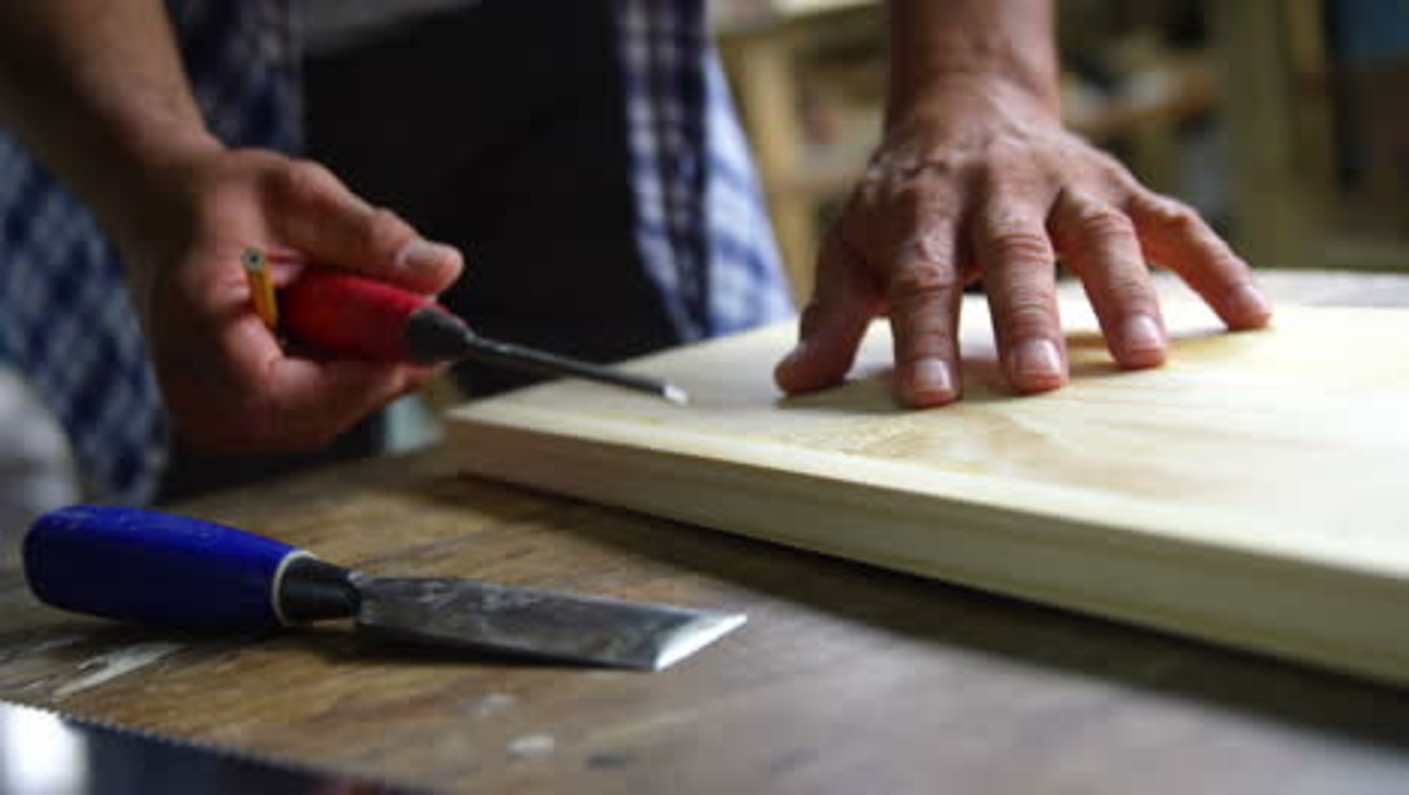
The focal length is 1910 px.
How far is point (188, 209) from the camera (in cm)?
84.7
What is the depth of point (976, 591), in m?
0.633
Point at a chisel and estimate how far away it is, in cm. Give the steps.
Pixel: (326, 591)
Opposite edges: (25, 549), (742, 621)
Apparent size = √((742 − 25)² + (621 − 549)²) = 721 px
Actual size ≈ 24.5 cm
Depth = focal length × actual size / apparent size = 1910 × 24.5 / 721 = 64.9 cm
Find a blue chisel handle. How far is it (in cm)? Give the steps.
Pixel: (179, 570)
Opposite edges: (25, 549), (356, 594)
Apparent size = √((356 − 25)² + (594 − 549)²) = 334 px
Actual size ≈ 11.5 cm
Depth = focal length × actual size / apparent size = 1910 × 11.5 / 334 = 65.8 cm
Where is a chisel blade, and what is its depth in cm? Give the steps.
Pixel: (537, 621)
Opposite edges: (362, 603), (739, 624)
Apparent size = √((739 − 362)² + (624 − 603)²) = 378 px
Actual size ≈ 12.2 cm
Depth = focal length × actual size / apparent size = 1910 × 12.2 / 378 = 61.6 cm
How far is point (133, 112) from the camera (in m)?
0.894
